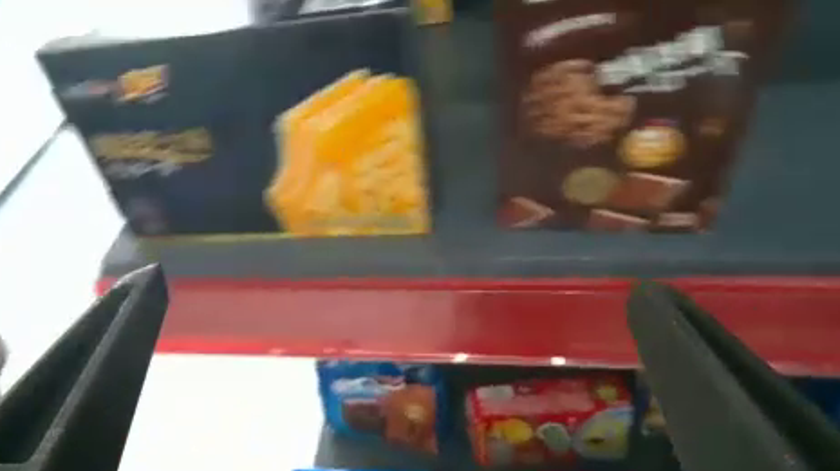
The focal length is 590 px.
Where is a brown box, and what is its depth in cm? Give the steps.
Pixel: (631, 67)
Edge pixels: (501, 112), (748, 112)
Apparent size = 748 − 501 = 247 px
Real size ≈ 8.7 cm
Depth = focal length × real size ÷ apparent size = 590 × 8.7 ÷ 247 = 20.8 cm
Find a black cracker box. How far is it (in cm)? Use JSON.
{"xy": [246, 121], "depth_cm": 25.8}
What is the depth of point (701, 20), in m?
0.192
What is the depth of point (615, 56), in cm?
20.7
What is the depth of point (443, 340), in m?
0.276
